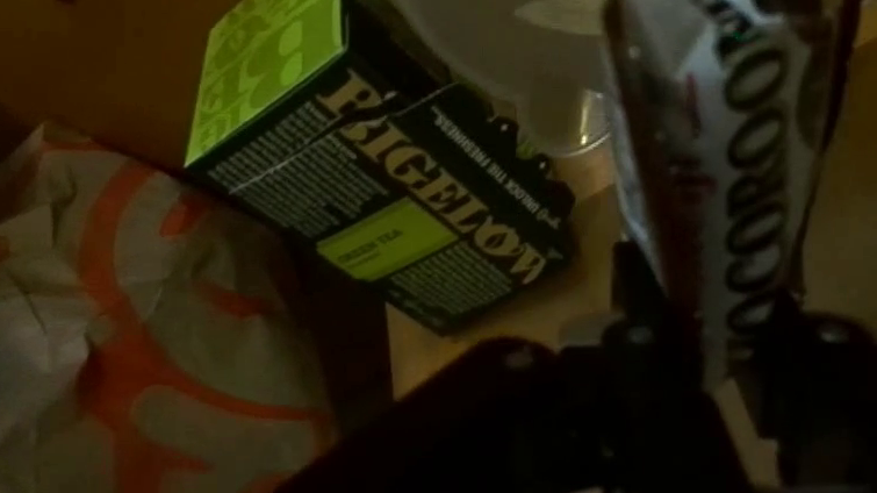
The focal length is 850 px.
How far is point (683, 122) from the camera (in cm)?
10.2
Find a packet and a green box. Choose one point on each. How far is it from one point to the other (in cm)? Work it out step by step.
Packet: pixel (732, 36), depth ≈ 9.3 cm
Green box: pixel (365, 155), depth ≈ 27.5 cm
Difference across the image ≈ 7.7 cm
Depth difference = 27.5 - 9.3 = 18.2 cm
Straight-line distance = sqrt(difference across the image^2 + depth difference^2) = sqrt(7.7^2 + 18.2^2) = 19.8 cm
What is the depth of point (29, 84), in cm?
33.9
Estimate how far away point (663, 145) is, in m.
0.105
